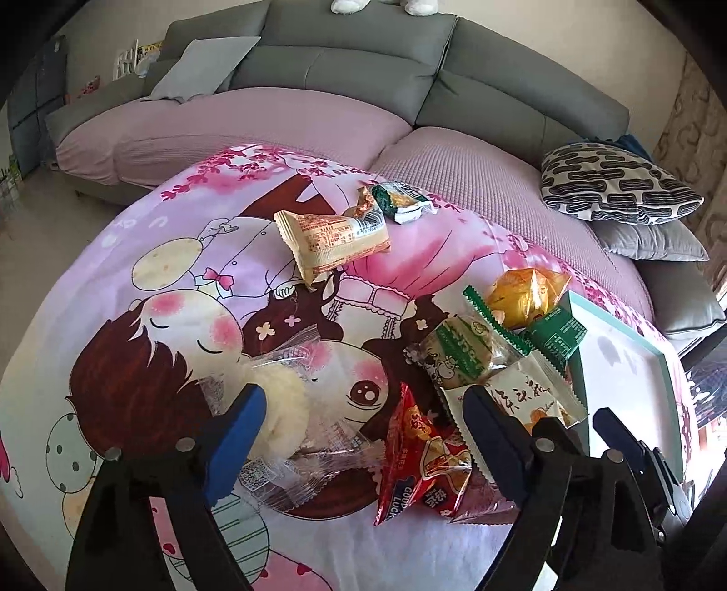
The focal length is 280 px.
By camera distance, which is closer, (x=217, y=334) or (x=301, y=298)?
(x=217, y=334)

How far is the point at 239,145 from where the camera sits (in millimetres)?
343

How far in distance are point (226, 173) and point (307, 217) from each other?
0.189 m

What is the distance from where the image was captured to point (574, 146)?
470 millimetres

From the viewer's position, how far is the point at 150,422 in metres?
0.130

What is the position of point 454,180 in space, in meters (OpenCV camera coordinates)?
(0.158, -0.228, 0.422)

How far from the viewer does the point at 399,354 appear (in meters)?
0.205

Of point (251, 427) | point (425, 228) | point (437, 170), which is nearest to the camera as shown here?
point (251, 427)

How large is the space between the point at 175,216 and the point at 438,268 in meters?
0.277

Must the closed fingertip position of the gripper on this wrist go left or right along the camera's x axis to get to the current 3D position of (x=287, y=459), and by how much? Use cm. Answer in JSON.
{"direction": "left", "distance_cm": 3.5}

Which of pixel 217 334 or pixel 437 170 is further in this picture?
pixel 437 170

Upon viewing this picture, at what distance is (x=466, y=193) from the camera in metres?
0.406

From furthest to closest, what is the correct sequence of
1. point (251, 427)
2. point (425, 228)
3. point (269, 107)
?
point (269, 107), point (425, 228), point (251, 427)

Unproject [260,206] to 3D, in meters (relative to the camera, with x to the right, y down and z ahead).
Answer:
(-0.104, -0.108, 0.255)

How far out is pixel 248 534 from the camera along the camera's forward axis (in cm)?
11.0

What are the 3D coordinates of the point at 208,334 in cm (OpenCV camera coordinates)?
(-10.9, 1.5, 17.6)

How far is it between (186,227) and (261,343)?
14.5cm

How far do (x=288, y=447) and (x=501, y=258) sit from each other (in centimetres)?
30.7

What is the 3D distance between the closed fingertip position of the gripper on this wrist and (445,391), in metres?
0.062

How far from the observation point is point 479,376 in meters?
0.163

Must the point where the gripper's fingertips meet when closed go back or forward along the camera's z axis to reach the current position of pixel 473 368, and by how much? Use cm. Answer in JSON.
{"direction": "forward", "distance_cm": 3.6}

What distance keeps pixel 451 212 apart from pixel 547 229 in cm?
22.0

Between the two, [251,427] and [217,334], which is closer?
[251,427]

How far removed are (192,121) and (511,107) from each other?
3.092ft

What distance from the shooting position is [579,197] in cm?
40.8

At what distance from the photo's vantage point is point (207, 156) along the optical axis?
43.0cm

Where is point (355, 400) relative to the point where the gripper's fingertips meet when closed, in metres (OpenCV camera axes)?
(-0.004, 0.023, 0.048)
